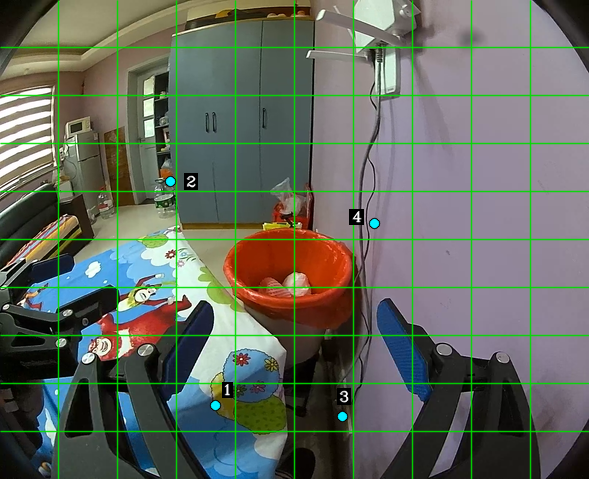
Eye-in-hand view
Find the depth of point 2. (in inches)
89.3

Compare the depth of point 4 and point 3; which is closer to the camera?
point 4

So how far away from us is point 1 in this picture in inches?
9.6

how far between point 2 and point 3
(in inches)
105.2

